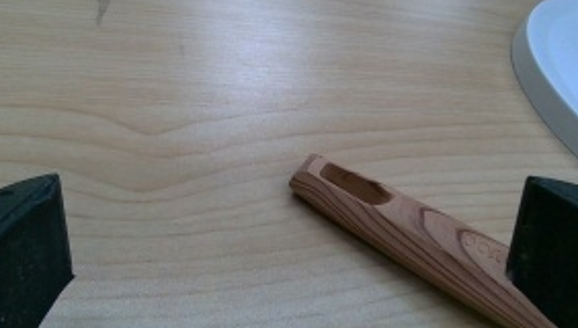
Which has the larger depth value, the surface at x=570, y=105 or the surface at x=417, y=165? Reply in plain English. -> The surface at x=570, y=105, by depth.
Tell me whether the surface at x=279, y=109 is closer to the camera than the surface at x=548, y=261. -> No.
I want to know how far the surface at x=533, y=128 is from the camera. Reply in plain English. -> It's roughly 8.4 inches from the lens.
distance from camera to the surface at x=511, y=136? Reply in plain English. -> I'd estimate 8.0 inches.
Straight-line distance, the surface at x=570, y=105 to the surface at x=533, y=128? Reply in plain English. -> That's roughly 0.7 inches.
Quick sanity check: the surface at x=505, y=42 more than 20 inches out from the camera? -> No.
